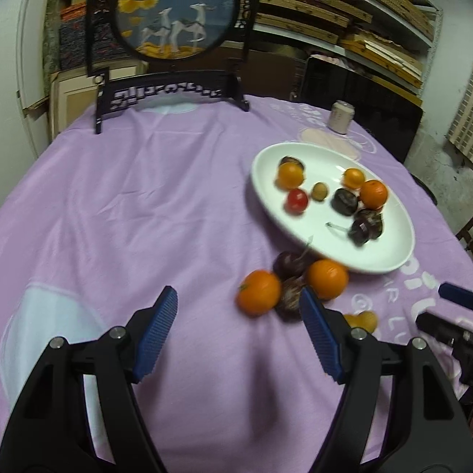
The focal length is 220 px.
Q1. What horizontal direction, left or right, takes the small orange near x=260, y=289 to the white plate near x=383, y=255 in this picture?
A1. right

Q2. Is a finger opening of 2 centimeters wide enough for the small orange near x=260, y=289?
A2. no

